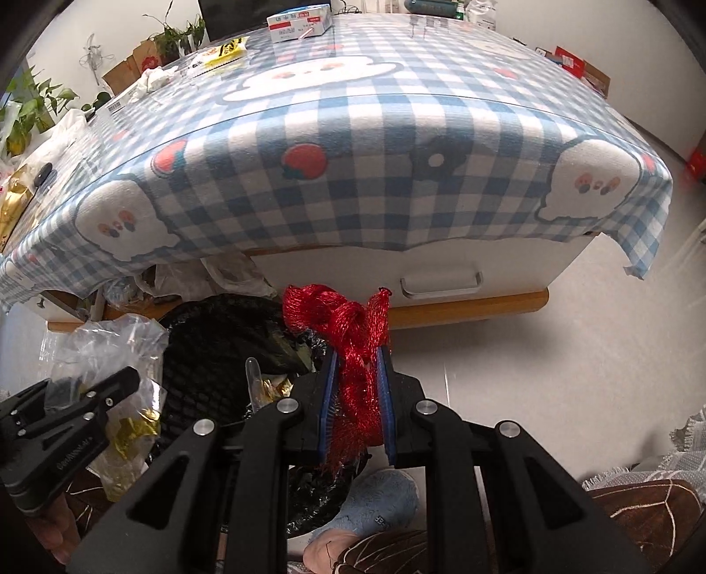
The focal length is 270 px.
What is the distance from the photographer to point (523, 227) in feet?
0.57

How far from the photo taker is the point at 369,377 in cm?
11.4

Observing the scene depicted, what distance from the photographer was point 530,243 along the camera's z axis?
260 millimetres

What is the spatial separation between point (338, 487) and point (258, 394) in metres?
0.26

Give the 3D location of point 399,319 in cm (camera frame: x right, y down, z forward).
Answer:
(5.4, 4.4, 37.2)

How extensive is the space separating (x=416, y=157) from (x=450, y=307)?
285 millimetres

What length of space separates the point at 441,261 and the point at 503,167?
16.8cm

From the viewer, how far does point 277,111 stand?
0.370 ft

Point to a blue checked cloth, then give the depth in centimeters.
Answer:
[375, 176], 13.2 centimeters

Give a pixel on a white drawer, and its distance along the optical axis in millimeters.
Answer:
[441,277], 311 millimeters

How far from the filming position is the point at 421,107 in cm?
10.7

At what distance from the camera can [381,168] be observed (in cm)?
12.7

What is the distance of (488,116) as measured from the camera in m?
0.11

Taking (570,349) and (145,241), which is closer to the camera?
(145,241)

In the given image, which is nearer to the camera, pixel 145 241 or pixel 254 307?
pixel 145 241

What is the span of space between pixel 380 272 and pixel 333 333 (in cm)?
18.5

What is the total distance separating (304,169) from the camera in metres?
0.12

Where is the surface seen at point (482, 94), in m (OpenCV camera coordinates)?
(0.073, -0.115, 0.119)

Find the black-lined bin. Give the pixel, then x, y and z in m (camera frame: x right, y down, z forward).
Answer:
(212, 353), at (-0.215, 0.096, 0.346)

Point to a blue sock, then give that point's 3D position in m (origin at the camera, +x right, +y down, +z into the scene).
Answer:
[379,499], at (0.031, 0.342, 0.342)

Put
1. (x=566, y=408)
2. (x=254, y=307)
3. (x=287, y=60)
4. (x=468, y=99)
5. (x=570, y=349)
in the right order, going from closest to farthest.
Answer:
(x=468, y=99), (x=287, y=60), (x=254, y=307), (x=566, y=408), (x=570, y=349)
